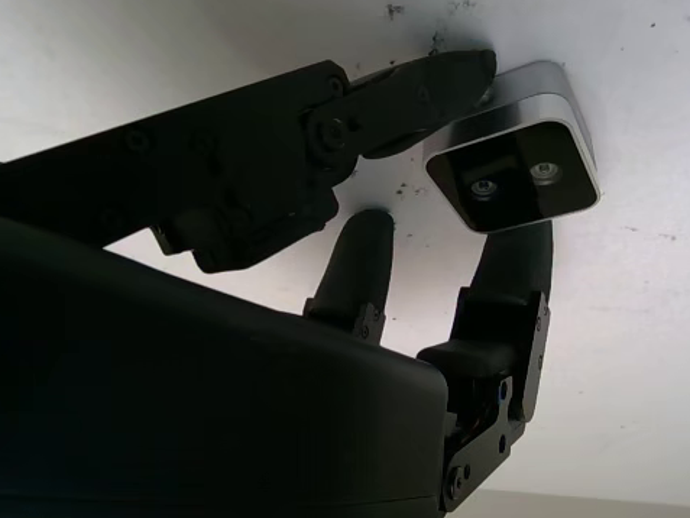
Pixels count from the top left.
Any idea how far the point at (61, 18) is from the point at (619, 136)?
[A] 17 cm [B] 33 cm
A
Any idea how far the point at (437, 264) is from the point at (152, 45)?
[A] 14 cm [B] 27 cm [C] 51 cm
A
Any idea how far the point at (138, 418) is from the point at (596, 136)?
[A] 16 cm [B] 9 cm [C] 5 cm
A
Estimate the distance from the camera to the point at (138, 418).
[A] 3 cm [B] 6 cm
B
